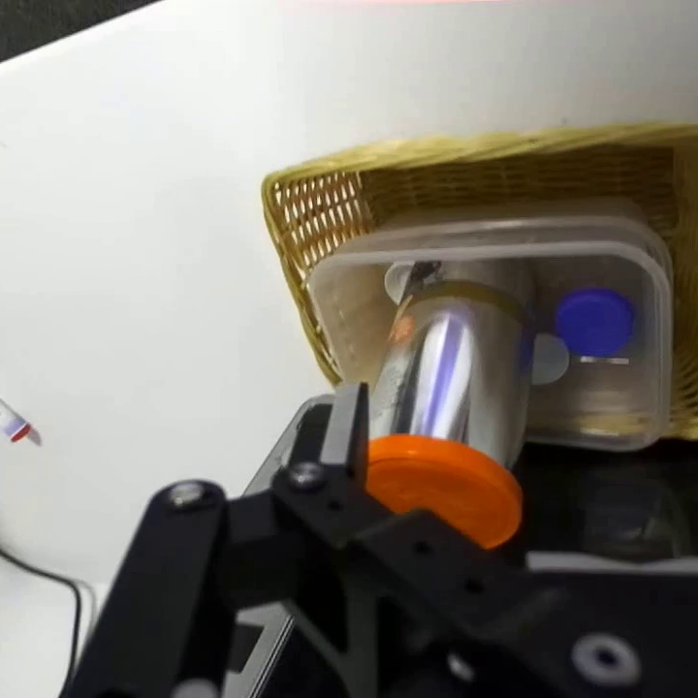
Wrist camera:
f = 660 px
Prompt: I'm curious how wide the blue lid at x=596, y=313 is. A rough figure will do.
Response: 4 cm, roughly.

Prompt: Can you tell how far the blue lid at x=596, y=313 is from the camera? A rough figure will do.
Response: Maybe 34 cm.

